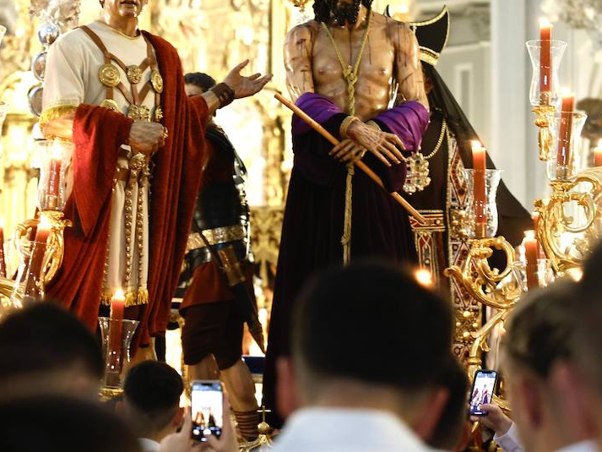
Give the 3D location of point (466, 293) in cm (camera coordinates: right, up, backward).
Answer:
(71, -29, -754)

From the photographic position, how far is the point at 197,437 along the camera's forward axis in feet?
15.6

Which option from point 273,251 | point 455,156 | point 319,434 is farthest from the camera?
point 273,251

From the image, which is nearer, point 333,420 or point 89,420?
point 89,420

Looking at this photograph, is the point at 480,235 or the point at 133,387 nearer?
the point at 133,387

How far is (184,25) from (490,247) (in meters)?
16.3

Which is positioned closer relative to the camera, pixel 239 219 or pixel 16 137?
pixel 239 219

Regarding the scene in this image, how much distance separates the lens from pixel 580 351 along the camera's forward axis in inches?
86.2

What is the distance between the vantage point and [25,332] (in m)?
3.69

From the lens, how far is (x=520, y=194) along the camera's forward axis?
2003 cm

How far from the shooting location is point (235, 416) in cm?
789

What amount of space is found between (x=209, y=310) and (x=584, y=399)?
5839 millimetres

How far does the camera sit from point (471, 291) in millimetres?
7204

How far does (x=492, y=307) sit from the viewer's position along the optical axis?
24.6 ft

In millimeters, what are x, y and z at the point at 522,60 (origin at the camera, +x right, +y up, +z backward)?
(2588, 1937, -20555)

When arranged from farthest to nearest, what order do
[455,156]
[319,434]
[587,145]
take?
[587,145] > [455,156] > [319,434]

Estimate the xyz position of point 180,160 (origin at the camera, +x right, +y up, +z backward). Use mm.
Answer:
(-537, 293, -7777)

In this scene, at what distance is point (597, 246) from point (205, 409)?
2.81 metres

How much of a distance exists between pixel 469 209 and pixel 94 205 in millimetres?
1603

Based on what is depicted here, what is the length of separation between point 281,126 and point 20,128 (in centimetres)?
343

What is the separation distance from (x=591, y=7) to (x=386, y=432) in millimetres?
15927

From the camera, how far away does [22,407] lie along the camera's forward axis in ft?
6.02

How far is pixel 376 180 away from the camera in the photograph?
301 inches
